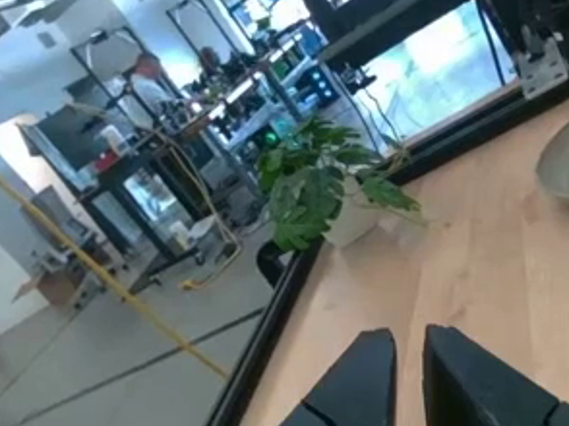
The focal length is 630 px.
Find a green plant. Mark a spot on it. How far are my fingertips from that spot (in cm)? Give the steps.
Where the fingertips would meet: pixel (401, 342), depth: about 11.0 cm
Green plant: pixel (320, 161), depth: about 63.9 cm
Forward = object depth - fingertip depth = 63.9 - 11.0 = 52.9 cm
Right of the fingertips: about -3.4 cm
Down from the fingertips: about -9.1 cm
Straight-line distance = sqrt(forward^2 + right^2 + down^2) = sqrt(52.9^2 + (-3.4)^2 + (-9.1)^2) = 53.8 cm
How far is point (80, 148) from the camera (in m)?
3.93
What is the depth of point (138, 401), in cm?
262.4
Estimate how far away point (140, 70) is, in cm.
394.6
